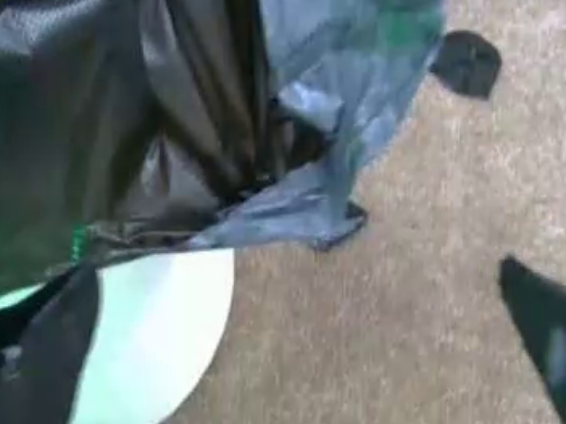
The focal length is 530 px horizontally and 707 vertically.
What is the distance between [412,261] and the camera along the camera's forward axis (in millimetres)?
418

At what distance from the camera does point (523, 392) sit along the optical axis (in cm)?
37.1

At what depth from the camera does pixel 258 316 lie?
39.5 cm

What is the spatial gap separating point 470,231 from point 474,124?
0.086 meters

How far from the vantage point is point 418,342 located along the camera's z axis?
15.28 inches

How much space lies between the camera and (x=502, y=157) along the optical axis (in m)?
0.462

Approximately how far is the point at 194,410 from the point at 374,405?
0.420ft

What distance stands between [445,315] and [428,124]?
14.0cm

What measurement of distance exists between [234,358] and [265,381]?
2.6cm

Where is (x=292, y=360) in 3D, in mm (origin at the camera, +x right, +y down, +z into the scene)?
(6, 82, 380)

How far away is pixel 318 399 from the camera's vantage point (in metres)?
0.368

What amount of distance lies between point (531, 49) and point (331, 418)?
1.093ft

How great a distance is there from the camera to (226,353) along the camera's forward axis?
38.2 cm

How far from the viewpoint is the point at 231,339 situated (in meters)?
0.387

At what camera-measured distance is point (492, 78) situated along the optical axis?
499mm

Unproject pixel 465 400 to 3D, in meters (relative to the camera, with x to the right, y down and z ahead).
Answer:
(0.127, 0.100, 0.369)

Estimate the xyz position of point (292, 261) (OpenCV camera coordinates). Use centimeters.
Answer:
(0.7, 3.0, 41.5)
